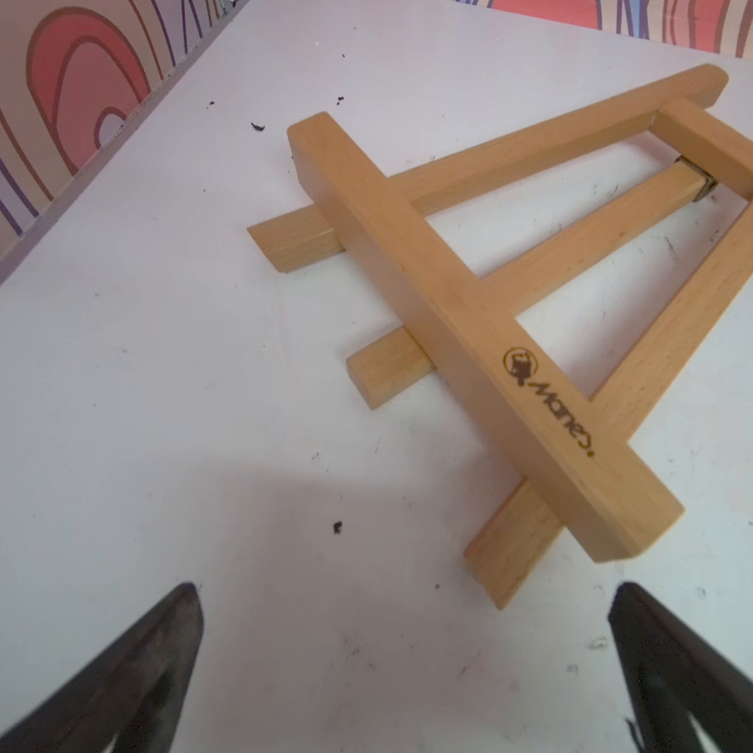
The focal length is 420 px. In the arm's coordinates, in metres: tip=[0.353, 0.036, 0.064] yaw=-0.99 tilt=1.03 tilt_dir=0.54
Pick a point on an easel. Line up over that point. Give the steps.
Easel: pixel (593, 490)
Spot straight below the gripper: (394, 621)
Error right in the picture ≈ 0.053 m
Error up in the picture ≈ 0.028 m
Picture right, in the arm's axes = (cos(yaw), sin(yaw)) = (cos(-0.99), sin(-0.99)) = (0.549, -0.836)
Picture up, in the arm's axes = (-sin(yaw), cos(yaw)) = (0.836, 0.549)
Move = error right × picture right + error up × picture up = 0.053 × (0.549, -0.836) + 0.028 × (0.836, 0.549) = (0.053, -0.029) m
Goal = tip + move = (0.353, 0.036) + (0.053, -0.029) = (0.406, 0.007) m
Distance to move = √(0.053² + (-0.029)²) = 0.060 m
Already lined up (within 0.02 m)? 0.060 ≥ 0.02, so no
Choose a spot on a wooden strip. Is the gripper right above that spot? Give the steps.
Wooden strip: pixel (518, 534)
Spot straight below the gripper: (394, 621)
Error right in the picture ≈ 0.039 m
Error up in the picture ≈ 0.022 m
Picture right, in the arm's axes = (cos(yaw), sin(yaw)) = (cos(-0.99), sin(-0.99)) = (0.549, -0.836)
Picture up, in the arm's axes = (-sin(yaw), cos(yaw)) = (0.836, 0.549)
Move = error right × picture right + error up × picture up = 0.039 × (0.549, -0.836) + 0.022 × (0.836, 0.549) = (0.040, -0.021) m
Goal = tip + move = (0.353, 0.036) + (0.040, -0.021) = (0.393, 0.015) m
Distance to move = √(0.040² + (-0.021)²) = 0.045 m
Lined up (within 0.02 m)? 0.045 ≥ 0.02, so no
